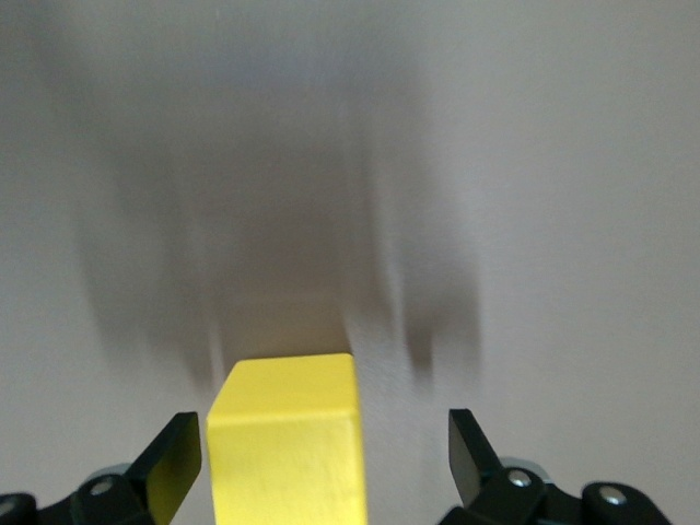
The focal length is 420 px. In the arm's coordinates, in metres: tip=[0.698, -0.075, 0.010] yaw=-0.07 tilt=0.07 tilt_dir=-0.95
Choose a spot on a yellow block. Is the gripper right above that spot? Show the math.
Yellow block: pixel (287, 439)
Where the gripper would land: (324, 418)
Error right in the image ≈ -0.010 m
Error up in the image ≈ 0.017 m (measured in the arm's xy plane; from this camera angle, the point appears below the landing spot)
Image right, in the arm's axes = (cos(yaw), sin(yaw)) = (cos(-0.07), sin(-0.07)) = (0.998, -0.070)
Image up, in the arm's axes = (-sin(yaw), cos(yaw)) = (0.070, 0.998)
Move = error right × image right + error up × image up = -0.010 × (0.998, -0.070) + 0.017 × (0.070, 0.998) = (-0.009, 0.018) m
Goal = tip + move = (0.698, -0.075) + (-0.009, 0.018) = (0.689, -0.057) m
Distance to move = √((-0.009)² + 0.018²) = 0.02012 m
Lined up (within 0.02 m)? 0.02012 ≥ 0.02, so no
